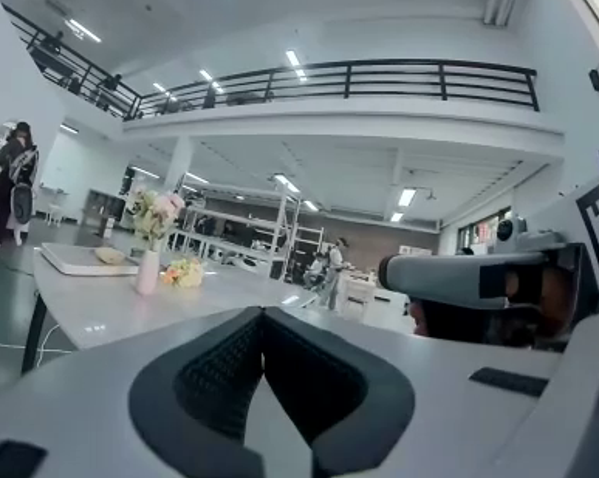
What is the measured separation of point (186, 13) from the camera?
11.954 ft

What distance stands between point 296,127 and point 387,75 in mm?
1525

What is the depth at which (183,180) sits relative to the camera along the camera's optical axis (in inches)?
140.78

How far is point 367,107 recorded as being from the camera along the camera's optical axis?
2.49 metres

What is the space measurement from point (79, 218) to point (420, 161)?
7735 millimetres

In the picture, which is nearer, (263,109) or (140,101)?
(263,109)

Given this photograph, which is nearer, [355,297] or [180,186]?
[180,186]

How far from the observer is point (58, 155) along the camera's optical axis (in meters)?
3.49

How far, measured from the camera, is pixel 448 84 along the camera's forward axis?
2443 mm

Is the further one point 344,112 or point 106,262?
point 344,112

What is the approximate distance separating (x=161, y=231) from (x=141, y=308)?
0.22m

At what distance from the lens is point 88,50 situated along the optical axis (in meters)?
4.05

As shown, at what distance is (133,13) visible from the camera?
3.33 metres

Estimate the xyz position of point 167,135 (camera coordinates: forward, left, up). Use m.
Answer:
(3.614, 2.435, 1.896)

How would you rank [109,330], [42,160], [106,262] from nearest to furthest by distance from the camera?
[109,330] → [106,262] → [42,160]

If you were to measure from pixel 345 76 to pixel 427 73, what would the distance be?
1129mm

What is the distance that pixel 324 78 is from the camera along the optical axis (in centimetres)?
307.9

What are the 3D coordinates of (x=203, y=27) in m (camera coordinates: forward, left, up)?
(3.792, 2.121, 4.969)

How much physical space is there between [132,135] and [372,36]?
5411 mm

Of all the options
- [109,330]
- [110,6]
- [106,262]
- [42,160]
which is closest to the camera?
[109,330]

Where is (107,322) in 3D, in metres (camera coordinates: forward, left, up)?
(0.362, 0.361, -0.181)

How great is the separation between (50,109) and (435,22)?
6.19m

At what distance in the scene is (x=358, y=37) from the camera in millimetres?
3401
